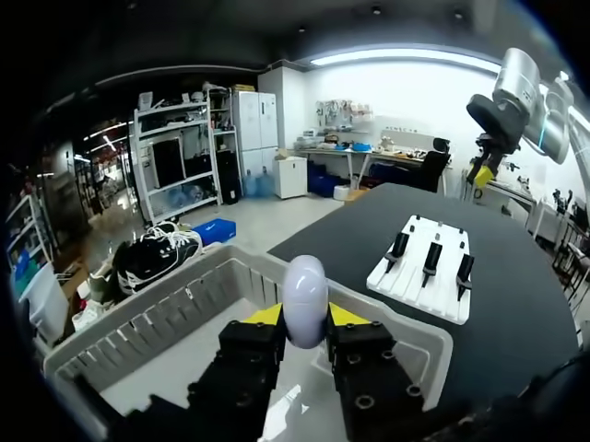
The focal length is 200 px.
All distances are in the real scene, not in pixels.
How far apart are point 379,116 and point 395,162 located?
954mm

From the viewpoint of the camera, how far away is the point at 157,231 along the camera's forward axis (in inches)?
17.92

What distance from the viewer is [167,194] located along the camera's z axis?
231.9cm

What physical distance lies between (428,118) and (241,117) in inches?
116.96

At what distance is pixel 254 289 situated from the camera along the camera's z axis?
0.215m

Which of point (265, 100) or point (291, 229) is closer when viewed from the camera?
point (291, 229)

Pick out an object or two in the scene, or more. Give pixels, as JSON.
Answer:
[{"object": "earbud case", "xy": [305, 292]}, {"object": "box", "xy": [147, 317]}]

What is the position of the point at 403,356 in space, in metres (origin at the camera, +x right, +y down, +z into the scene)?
(0.075, 0.099, 0.117)

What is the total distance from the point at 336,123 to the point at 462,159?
2.333 m

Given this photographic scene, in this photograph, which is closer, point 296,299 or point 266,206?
point 296,299

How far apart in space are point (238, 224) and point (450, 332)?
234.0 cm

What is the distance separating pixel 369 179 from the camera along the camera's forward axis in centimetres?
275.8

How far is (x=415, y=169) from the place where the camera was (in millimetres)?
1881

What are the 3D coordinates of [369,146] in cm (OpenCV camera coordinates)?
(94.9, -133.5, 274.3)

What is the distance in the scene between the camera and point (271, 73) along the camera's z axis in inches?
113.49

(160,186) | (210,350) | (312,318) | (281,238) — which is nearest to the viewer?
(312,318)

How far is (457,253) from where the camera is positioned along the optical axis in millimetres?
292

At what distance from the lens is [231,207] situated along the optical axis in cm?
280.7
